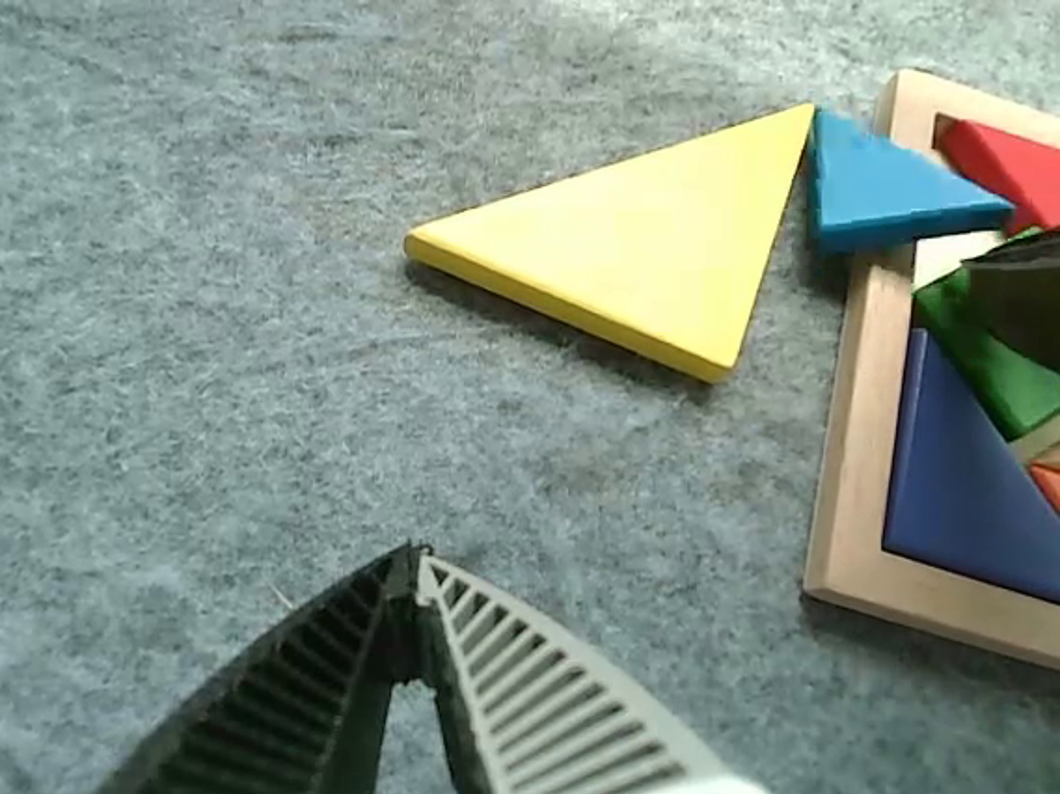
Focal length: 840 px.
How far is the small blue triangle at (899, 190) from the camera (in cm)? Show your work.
True size: about 2.1 cm
Edge pixels: (873, 247), (917, 154)
Apparent size = sqrt((917 - 873)^2 + (247 - 154)^2) = 103 px
Depth = focal length * true size / apparent size = 840 * 2.1 / 103 = 17.1 cm
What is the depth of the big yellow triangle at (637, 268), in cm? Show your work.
True size: about 4.2 cm
Edge pixels: (605, 166), (668, 363)
Apparent size = sqrt((668 - 605)^2 + (363 - 166)^2) = 207 px
Depth = focal length * true size / apparent size = 840 * 4.2 / 207 = 17.0 cm
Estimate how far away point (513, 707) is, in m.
0.10
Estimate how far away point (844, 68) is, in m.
0.20
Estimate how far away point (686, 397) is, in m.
0.17
